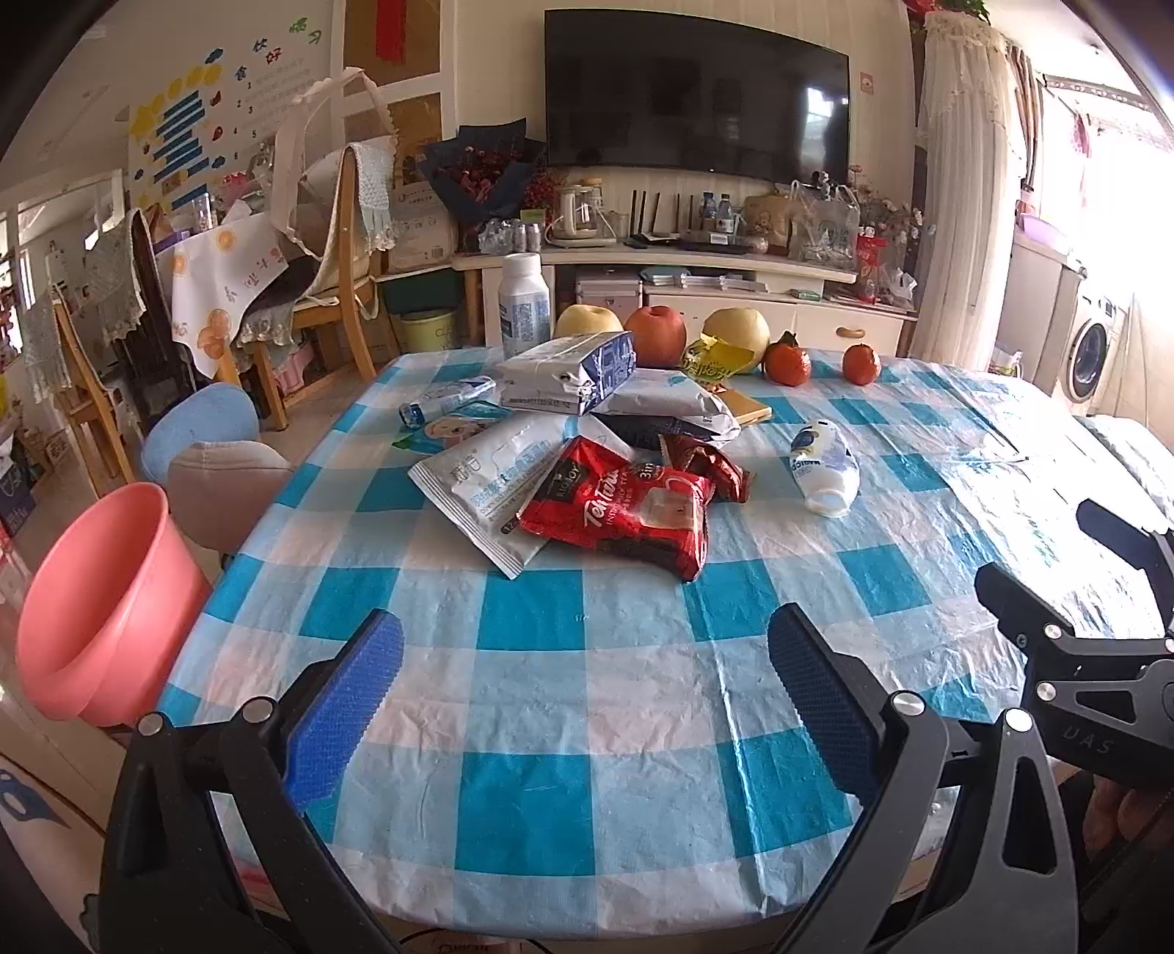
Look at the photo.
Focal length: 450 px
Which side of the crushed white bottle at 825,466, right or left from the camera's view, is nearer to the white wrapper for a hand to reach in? left
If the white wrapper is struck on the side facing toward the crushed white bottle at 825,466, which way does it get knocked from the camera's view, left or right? left
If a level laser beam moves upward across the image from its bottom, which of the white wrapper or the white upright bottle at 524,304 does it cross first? the white wrapper
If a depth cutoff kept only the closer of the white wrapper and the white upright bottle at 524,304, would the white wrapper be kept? yes
